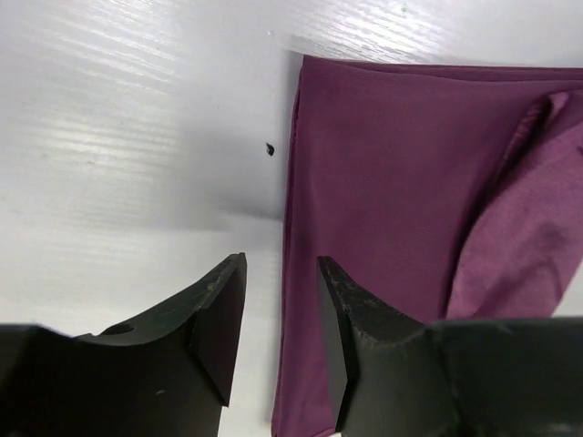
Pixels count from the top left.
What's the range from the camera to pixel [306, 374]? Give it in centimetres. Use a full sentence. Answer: The depth of pixel [306, 374] is 21.1 cm.
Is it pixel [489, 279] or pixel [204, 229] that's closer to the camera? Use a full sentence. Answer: In this photo, of pixel [489, 279] and pixel [204, 229], the one closer to the camera is pixel [204, 229].
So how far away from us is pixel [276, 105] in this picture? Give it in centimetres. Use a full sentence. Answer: As far as I can tell, pixel [276, 105] is 14.0 cm from the camera.
